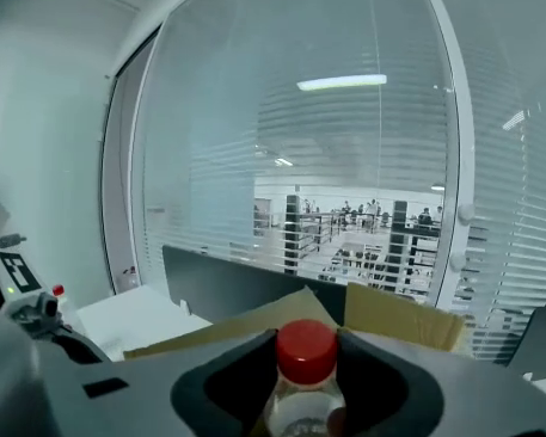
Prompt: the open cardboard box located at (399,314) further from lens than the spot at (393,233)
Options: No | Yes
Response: No

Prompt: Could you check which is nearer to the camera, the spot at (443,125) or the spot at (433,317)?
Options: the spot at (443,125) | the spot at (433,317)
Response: the spot at (433,317)

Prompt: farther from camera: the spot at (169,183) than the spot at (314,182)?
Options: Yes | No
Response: Yes

